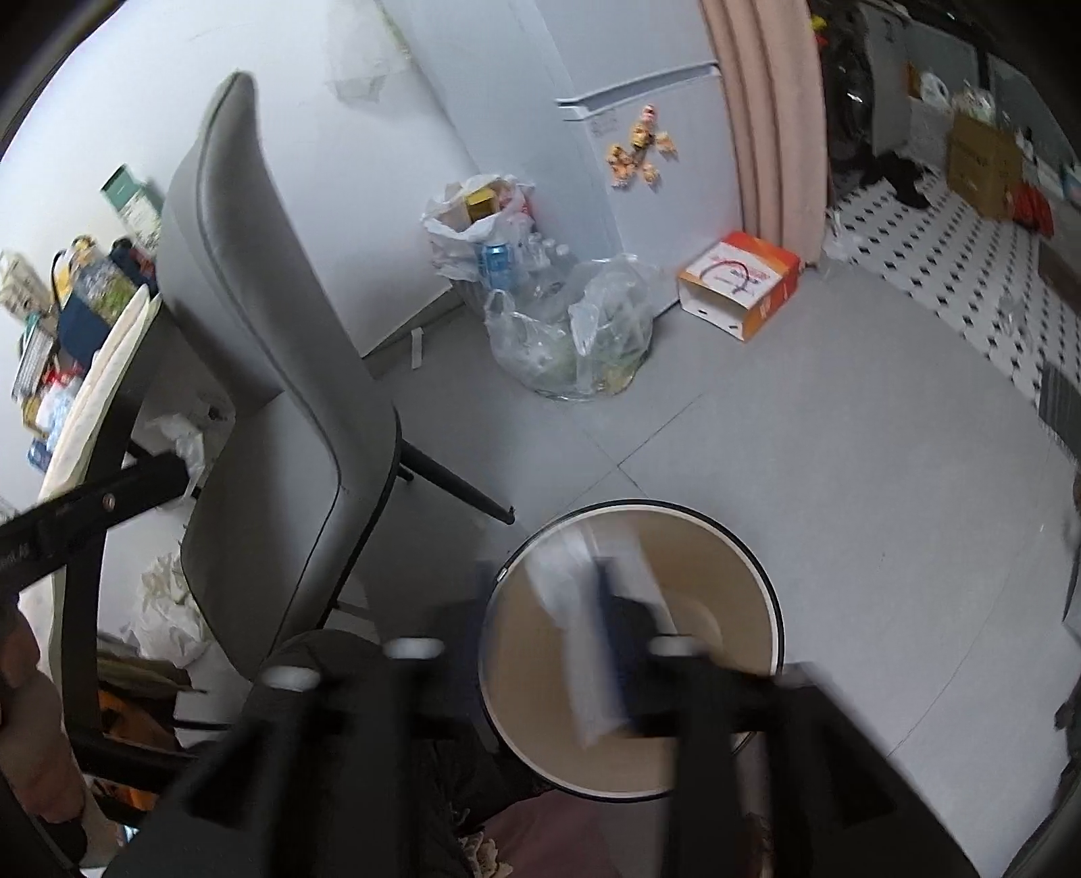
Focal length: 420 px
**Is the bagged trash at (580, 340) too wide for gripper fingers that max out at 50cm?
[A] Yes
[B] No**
B

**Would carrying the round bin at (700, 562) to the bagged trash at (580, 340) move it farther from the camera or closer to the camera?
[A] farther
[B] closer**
A

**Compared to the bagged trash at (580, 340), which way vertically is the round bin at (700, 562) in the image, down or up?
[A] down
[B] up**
A

